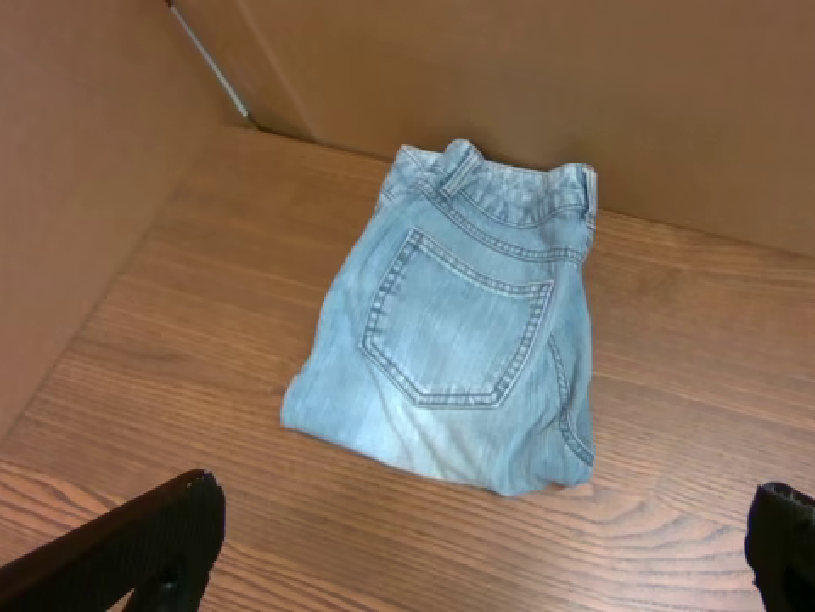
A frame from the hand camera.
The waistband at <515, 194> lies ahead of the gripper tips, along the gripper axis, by 42 cm.
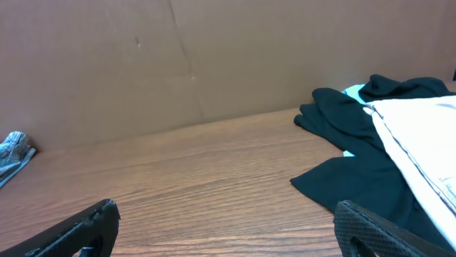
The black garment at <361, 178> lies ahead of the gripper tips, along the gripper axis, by 19 cm.
